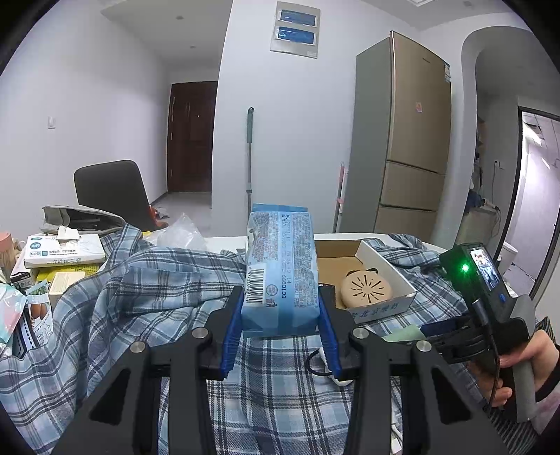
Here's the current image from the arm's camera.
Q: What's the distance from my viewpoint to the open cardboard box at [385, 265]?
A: 350 mm
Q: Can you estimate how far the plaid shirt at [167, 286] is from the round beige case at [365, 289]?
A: 282 mm
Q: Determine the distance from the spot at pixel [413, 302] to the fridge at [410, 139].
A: 1018 mm
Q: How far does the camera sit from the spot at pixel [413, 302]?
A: 304 mm
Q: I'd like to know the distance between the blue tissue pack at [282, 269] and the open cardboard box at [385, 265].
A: 303 mm
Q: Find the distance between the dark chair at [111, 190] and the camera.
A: 676 mm
